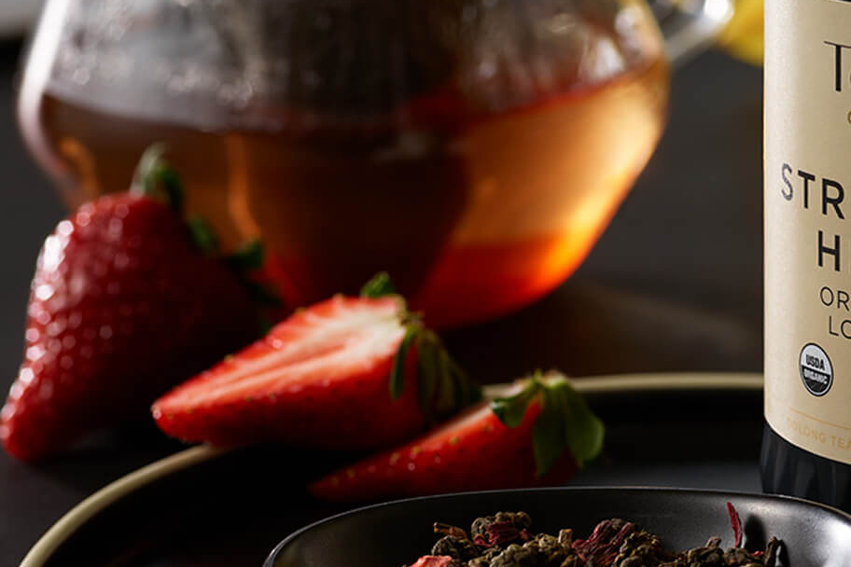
Query: Not the length, the width: how wide is the halved strawberry @ (x=323, y=380), in inches? Number only.
Result: 1.1
Query: Estimate the actual length of the halved strawberry @ (x=323, y=380). Measure in inches. Number only.
Result: 2.2
Query: Work out how far the glass teapot @ (x=379, y=46) is from the camera's viewpoint. Measure in inches. Number only.
Result: 26.3
Query: What is the distance between the camera and the halved strawberry @ (x=323, y=380), in inches? Number only.
Result: 23.2
